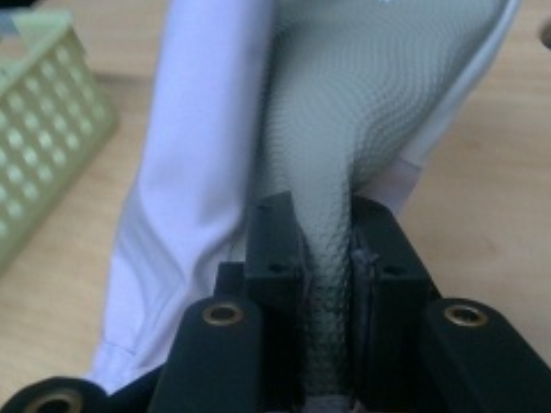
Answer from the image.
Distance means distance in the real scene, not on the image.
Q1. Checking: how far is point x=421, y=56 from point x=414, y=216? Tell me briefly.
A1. I get 0.153m.

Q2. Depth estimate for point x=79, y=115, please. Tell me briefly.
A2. 0.333m or so.

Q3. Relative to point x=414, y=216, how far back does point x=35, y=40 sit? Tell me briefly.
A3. By about 0.094m.

